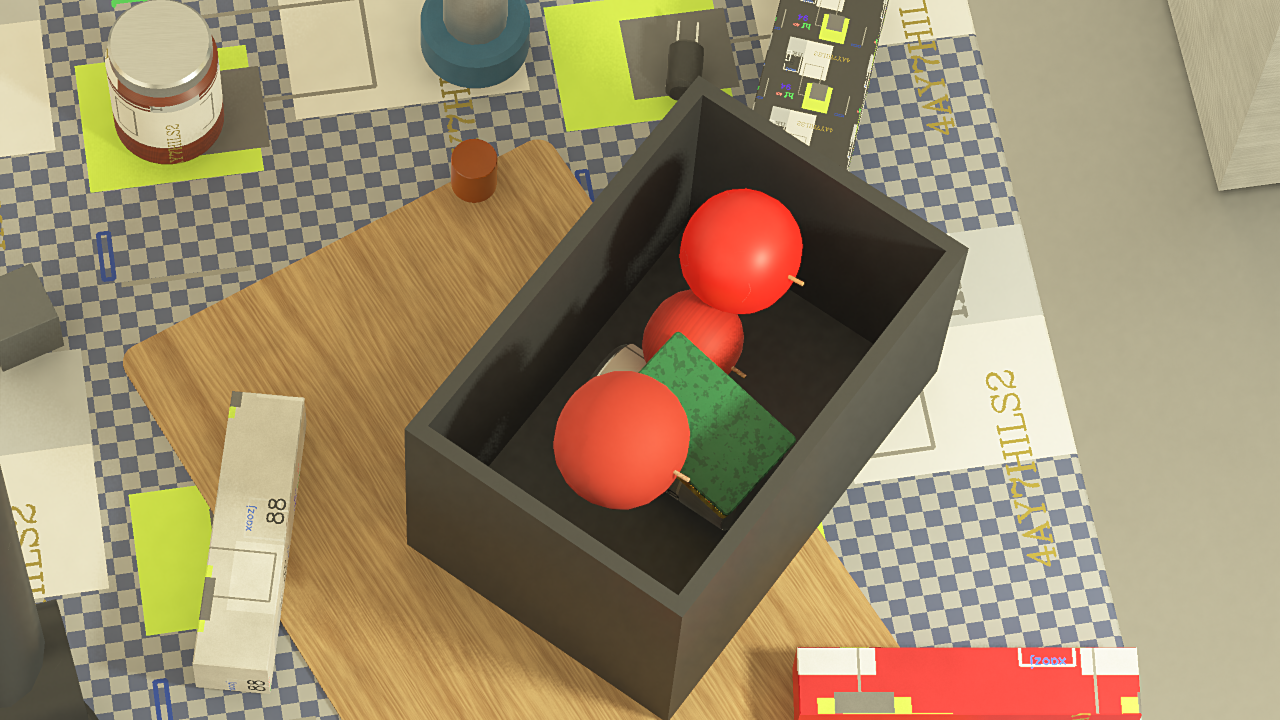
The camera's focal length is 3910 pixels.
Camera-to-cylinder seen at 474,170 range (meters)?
2.52 m
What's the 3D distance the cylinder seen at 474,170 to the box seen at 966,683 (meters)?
0.47 m
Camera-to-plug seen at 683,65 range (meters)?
2.58 m
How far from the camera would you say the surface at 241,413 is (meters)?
2.43 m
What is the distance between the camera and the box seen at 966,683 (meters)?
2.38 m
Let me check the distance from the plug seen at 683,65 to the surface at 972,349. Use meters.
0.27 m
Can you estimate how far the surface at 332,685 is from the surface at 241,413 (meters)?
0.18 m
